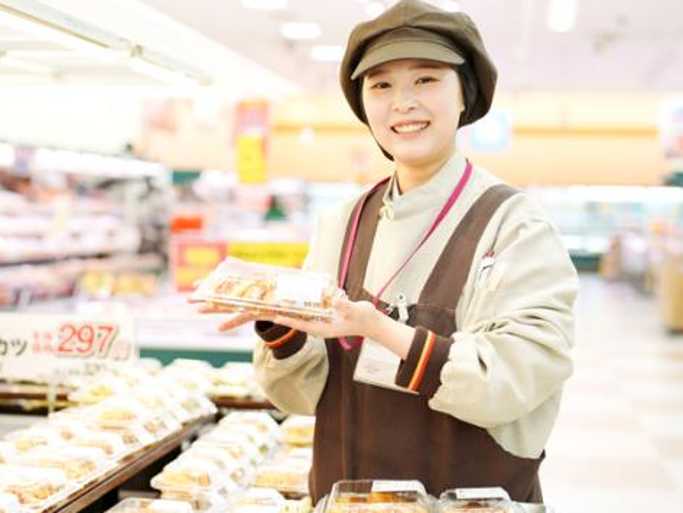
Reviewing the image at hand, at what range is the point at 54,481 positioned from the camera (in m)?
3.08

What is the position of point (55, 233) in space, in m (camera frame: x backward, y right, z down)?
(-14.63, -4.09, -0.33)

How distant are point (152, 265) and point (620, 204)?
17.8m

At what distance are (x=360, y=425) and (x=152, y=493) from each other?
2.13 meters

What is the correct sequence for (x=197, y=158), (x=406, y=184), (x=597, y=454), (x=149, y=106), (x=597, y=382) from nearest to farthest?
(x=406, y=184) → (x=597, y=454) → (x=597, y=382) → (x=149, y=106) → (x=197, y=158)

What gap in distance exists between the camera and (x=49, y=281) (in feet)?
47.1

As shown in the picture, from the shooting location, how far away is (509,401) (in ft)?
6.24

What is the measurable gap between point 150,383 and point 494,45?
36.8ft

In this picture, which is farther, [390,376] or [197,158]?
[197,158]

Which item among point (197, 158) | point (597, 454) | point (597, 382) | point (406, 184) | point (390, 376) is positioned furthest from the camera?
point (197, 158)

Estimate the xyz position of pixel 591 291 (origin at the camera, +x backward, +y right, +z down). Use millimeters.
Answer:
(-25078, 6079, 844)

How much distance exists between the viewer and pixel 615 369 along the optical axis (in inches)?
478

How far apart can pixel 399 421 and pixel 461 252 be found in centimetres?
38

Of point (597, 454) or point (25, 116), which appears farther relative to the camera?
point (25, 116)

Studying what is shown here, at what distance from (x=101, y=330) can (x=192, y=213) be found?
37.9 feet

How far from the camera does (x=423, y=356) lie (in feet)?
6.14

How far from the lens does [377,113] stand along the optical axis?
2.19 m

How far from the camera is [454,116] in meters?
2.21

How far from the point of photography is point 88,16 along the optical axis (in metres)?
3.46

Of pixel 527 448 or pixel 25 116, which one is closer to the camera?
pixel 527 448

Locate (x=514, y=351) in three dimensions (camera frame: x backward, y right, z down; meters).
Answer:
(-1.91, 0.32, 0.18)

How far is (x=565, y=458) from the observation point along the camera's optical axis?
755 centimetres

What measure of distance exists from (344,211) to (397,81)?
40cm
